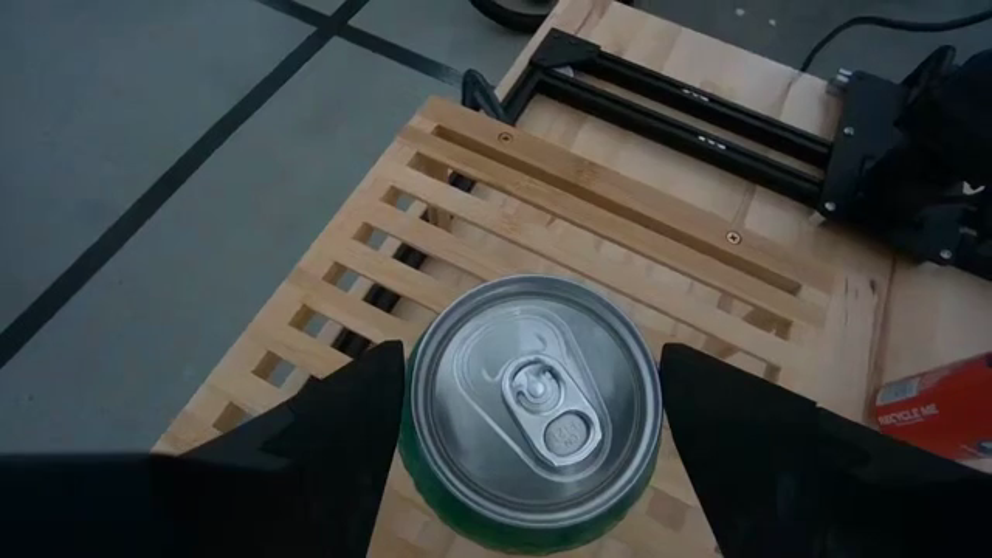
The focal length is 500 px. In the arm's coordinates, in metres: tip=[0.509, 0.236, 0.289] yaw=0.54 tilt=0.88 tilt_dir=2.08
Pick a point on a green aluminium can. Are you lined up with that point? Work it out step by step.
Green aluminium can: pixel (532, 428)
Spot straight below the gripper: (545, 371)
Error right in the picture ≈ -0.004 m
Error up in the picture ≈ -0.013 m
Picture right, in the arm's axes = (cos(yaw), sin(yaw)) = (cos(0.54), sin(0.54)) = (0.858, 0.514)
Picture up, in the arm's axes = (-sin(yaw), cos(yaw)) = (-0.514, 0.858)
Move = error right * picture right + error up * picture up = -0.004 * (0.858, 0.514) + (-0.013) * (-0.514, 0.858) = (0.003, -0.013) m
New position = tip + move = (0.509, 0.236) + (0.003, -0.013) = (0.512, 0.223) m
Length of the move = sqrt(0.003^2 + (-0.013)^2) = 0.013 m
Lined up (within 0.02 m)? 0.013 < 0.02, so yes
